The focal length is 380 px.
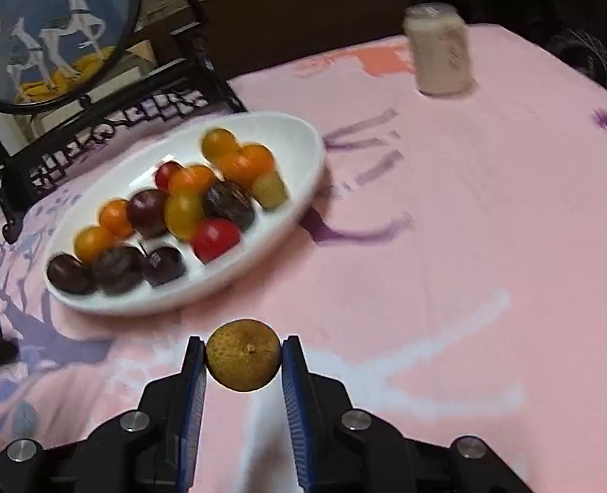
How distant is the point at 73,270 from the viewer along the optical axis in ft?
0.802

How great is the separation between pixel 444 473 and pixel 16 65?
0.594 metres

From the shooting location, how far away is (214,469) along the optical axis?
0.155 m

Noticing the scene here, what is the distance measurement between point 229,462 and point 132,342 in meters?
0.114

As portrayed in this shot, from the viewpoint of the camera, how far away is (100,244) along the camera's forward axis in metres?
0.276

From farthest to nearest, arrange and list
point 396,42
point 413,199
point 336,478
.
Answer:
point 396,42 → point 413,199 → point 336,478

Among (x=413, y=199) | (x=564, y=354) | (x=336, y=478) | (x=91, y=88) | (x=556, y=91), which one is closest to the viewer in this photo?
(x=336, y=478)

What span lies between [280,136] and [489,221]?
20.2 cm

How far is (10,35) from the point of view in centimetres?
34.2

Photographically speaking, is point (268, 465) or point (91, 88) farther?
point (91, 88)

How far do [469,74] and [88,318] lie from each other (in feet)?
1.408

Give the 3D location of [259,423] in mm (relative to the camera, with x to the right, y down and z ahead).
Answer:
(-19, 85, 170)

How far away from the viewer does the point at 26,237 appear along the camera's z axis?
421mm

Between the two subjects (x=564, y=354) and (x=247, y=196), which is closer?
(x=564, y=354)

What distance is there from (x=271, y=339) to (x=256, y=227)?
0.524 feet

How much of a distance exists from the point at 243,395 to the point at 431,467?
0.133 m

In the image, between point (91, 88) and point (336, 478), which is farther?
point (91, 88)

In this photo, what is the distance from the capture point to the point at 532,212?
214 mm

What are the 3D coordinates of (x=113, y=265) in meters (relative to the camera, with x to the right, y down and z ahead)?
(-0.134, 0.013, 0.248)

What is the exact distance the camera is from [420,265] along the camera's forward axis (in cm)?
21.6

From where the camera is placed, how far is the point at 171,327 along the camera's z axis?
231 millimetres

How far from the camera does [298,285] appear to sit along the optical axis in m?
0.232

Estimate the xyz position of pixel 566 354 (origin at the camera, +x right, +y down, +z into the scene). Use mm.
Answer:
(128, 50, 146)
